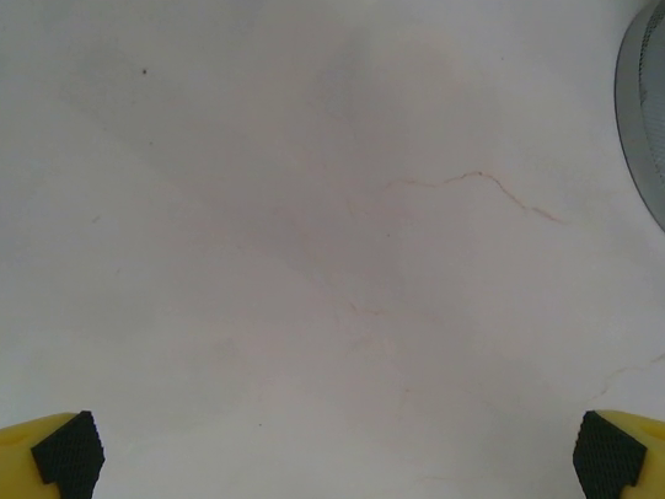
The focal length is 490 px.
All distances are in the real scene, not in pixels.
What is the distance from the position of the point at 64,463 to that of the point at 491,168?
0.257m

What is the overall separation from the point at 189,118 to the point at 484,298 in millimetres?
179

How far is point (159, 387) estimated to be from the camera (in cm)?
19.4

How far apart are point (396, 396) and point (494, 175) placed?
0.455 feet

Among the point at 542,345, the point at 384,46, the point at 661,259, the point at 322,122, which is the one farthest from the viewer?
the point at 661,259

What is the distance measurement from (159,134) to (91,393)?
10.9cm

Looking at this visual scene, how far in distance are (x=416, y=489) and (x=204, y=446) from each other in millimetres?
108

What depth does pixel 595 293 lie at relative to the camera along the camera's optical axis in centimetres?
30.5

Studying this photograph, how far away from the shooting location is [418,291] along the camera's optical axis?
9.88 inches

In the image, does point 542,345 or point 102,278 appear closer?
point 102,278

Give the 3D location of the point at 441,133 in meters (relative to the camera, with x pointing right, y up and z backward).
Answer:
(0.061, 0.065, -0.270)

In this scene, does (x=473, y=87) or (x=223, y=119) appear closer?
(x=223, y=119)

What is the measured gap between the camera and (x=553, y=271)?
0.293 m

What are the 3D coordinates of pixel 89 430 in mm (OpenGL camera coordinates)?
(-47, -35, -91)

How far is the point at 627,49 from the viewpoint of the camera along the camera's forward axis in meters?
0.335

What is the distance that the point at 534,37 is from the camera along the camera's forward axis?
31.0 cm

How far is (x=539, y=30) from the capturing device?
31.3cm

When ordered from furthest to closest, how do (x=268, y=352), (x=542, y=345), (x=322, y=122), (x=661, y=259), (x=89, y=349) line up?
(x=661, y=259)
(x=542, y=345)
(x=322, y=122)
(x=268, y=352)
(x=89, y=349)

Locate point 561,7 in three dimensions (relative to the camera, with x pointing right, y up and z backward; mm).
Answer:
(153, 162, -324)

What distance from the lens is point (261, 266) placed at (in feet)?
0.717

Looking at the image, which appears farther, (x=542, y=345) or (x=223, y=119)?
(x=542, y=345)

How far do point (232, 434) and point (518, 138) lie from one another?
23.1 centimetres

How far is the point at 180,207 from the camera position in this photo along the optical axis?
0.678 feet
